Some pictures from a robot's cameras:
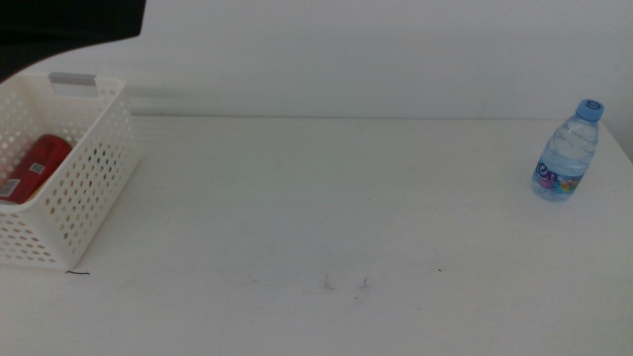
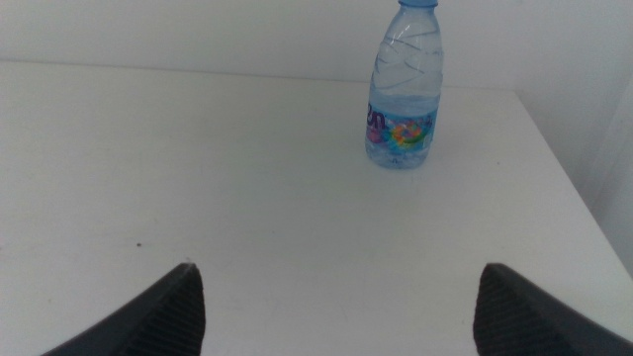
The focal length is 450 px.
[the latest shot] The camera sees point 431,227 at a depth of 37.8 centimeters.
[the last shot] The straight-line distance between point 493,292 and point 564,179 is 39.2 centimeters.
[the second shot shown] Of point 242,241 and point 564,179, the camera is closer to point 242,241.
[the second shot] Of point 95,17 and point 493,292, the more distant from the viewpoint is point 95,17.
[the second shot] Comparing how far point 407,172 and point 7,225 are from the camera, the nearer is point 7,225.
